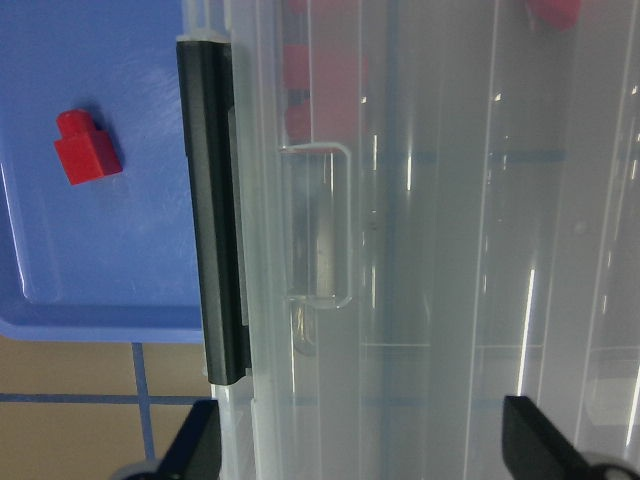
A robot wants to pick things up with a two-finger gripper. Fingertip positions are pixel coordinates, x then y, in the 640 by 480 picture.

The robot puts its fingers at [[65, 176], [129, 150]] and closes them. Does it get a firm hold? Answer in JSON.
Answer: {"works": true}

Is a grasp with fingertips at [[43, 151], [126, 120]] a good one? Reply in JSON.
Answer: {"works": true}

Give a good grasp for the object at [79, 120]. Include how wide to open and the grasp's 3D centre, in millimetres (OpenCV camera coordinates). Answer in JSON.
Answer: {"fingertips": [[65, 97], [106, 193]], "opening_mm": 84, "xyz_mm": [-199, -80, 390]}

